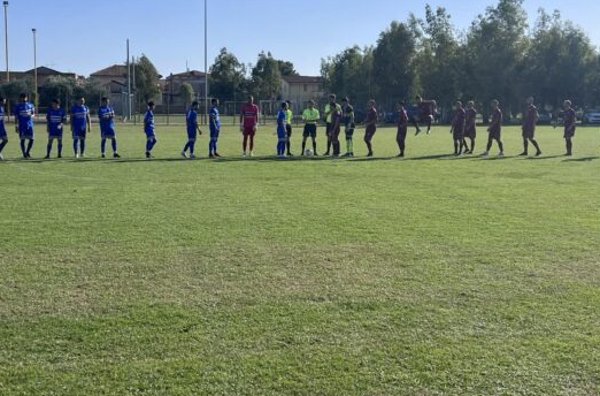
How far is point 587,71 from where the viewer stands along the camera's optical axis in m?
61.8

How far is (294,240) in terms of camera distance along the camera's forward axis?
790cm

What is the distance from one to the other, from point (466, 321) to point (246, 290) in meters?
1.95

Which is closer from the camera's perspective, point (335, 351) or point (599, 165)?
point (335, 351)

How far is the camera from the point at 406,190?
12.4 meters

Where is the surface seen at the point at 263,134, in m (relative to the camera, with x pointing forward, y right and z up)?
(34.76, -2.04, 3.59)

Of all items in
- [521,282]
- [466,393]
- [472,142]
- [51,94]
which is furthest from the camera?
[51,94]

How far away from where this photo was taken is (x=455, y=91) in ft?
207

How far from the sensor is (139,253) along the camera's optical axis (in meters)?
7.08

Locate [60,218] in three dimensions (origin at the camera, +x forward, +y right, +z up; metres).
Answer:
(9.15, -3.55, -0.30)

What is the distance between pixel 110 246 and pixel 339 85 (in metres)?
69.1

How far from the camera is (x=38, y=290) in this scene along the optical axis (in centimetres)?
571

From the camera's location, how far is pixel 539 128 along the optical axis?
46.7 meters

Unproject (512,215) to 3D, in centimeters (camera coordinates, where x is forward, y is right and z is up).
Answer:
(973, 325, -26)

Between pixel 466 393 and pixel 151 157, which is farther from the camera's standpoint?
pixel 151 157

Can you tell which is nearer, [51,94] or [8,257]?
[8,257]

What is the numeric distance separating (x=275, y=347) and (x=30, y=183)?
33.5ft

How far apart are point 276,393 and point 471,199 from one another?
26.7ft

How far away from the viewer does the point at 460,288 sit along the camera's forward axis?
5938mm

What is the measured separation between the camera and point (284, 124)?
19481mm

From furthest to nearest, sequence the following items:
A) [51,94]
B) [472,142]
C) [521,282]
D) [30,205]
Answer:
1. [51,94]
2. [472,142]
3. [30,205]
4. [521,282]

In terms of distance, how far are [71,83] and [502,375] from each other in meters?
62.2

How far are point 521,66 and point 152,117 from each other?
5090 centimetres
